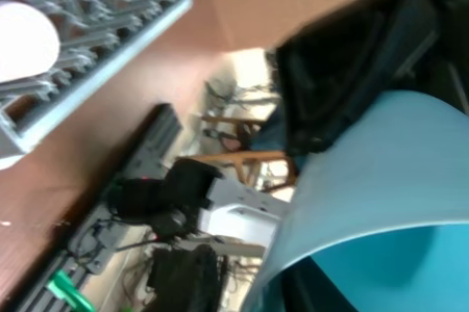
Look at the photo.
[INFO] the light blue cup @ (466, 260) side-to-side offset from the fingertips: 7 cm to the right.
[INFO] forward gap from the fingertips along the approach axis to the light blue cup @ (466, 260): 1 cm.
